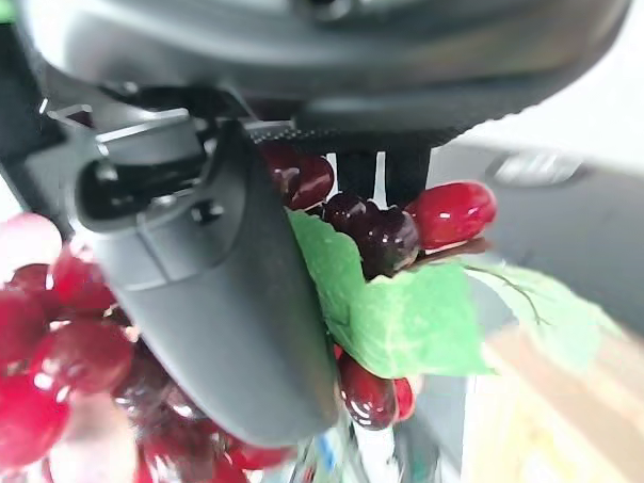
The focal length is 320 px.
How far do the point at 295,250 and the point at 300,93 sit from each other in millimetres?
32

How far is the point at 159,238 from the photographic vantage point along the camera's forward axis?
50 mm

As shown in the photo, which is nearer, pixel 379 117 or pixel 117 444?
pixel 379 117

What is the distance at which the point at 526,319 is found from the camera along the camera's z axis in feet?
0.416

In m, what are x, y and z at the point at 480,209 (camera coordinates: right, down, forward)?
(0.054, -0.011, 0.112)

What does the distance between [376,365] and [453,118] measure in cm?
5.9

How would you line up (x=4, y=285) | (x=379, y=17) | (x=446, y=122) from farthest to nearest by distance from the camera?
(x=4, y=285), (x=446, y=122), (x=379, y=17)

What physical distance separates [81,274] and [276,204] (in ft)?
0.193

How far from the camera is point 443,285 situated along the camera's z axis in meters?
0.082

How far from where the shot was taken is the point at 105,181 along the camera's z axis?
0.058m

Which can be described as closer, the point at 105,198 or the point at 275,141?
the point at 105,198

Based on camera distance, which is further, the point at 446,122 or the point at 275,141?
the point at 275,141

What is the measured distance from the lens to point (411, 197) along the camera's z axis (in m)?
0.133

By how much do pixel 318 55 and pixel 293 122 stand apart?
0.018 meters

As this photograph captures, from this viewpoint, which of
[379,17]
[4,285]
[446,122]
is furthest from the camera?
[4,285]

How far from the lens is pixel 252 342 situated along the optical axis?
0.060 meters

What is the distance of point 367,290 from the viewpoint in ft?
0.279

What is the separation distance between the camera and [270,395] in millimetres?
66

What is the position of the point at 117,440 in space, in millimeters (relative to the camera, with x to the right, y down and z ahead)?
(-54, 53, 82)

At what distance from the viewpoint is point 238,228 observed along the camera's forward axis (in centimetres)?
5.4

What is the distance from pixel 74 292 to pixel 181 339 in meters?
0.045

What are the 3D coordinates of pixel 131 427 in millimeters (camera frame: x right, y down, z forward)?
(-53, 51, 86)
